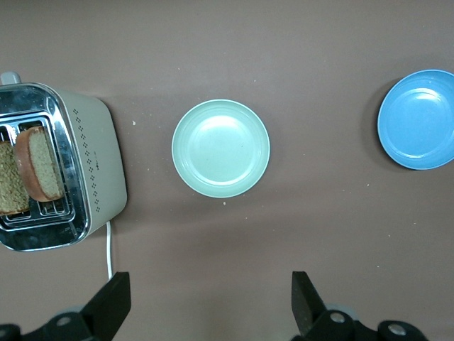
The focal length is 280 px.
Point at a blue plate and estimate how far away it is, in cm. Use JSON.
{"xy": [416, 110], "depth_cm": 56.1}
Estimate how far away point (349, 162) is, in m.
0.585
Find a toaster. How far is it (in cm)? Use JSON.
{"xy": [76, 121], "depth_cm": 41.8}
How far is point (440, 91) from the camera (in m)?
0.556
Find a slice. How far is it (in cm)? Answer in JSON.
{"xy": [35, 159], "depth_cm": 36.4}
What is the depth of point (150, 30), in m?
0.544
